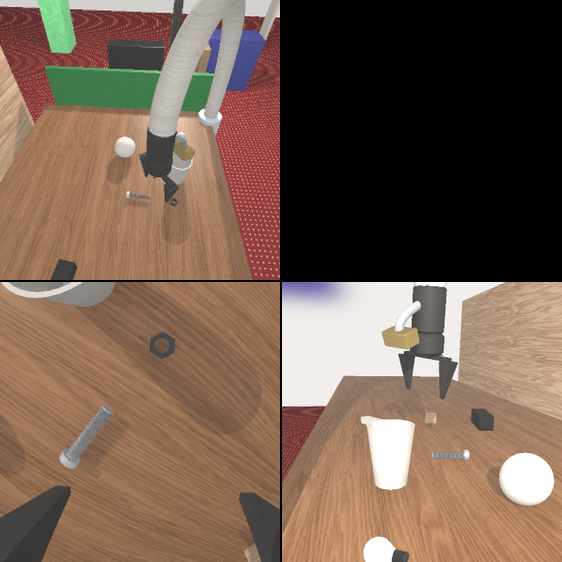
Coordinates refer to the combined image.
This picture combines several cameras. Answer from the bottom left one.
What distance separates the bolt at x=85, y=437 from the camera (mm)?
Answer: ~194 mm
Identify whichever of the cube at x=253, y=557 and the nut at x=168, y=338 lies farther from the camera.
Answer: The cube
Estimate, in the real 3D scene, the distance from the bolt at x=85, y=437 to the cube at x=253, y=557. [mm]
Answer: ~261 mm
